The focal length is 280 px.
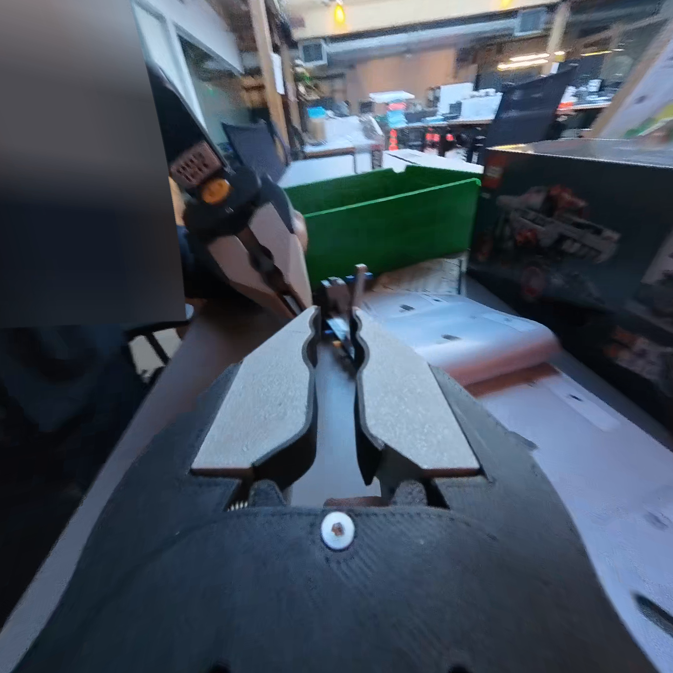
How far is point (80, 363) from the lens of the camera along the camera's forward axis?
269 mm

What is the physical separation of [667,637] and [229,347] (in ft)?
1.09

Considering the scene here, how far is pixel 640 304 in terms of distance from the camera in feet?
0.60

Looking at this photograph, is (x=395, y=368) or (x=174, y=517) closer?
(x=174, y=517)

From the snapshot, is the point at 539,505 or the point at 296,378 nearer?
the point at 539,505

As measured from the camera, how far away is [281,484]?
7.1 centimetres

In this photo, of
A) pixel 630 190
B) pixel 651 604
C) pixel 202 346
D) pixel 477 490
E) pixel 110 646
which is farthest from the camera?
pixel 202 346

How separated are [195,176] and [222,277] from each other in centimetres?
9.8

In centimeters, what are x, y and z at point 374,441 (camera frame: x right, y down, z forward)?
(0.9, 2.6, 7.0)

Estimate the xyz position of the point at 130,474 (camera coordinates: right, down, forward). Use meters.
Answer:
(-0.045, 0.030, 0.062)

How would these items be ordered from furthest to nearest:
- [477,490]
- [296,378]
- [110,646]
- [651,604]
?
[651,604] > [296,378] > [477,490] > [110,646]

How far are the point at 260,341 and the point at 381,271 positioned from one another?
203 millimetres

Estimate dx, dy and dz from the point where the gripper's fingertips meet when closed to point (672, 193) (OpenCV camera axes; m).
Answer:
(0.191, -0.067, 0.007)

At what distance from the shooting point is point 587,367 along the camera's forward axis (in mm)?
230

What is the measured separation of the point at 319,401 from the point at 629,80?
488 mm

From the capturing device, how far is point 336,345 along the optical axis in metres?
0.26

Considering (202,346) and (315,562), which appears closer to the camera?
(315,562)

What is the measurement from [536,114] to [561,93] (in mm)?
118

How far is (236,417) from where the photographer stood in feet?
0.25

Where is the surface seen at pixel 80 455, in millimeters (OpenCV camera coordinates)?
(-234, 109, 259)

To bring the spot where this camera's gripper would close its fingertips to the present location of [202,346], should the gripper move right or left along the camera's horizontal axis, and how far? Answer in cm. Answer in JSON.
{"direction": "left", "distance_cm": 14.9}

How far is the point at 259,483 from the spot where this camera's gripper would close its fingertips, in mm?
105

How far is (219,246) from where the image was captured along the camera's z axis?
22.3cm

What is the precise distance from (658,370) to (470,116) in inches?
162.57

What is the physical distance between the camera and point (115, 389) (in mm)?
306

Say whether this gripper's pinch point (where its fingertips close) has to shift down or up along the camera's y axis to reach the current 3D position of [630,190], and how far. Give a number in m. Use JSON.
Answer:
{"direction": "up", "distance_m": 0.079}

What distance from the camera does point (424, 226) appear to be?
38.5 cm
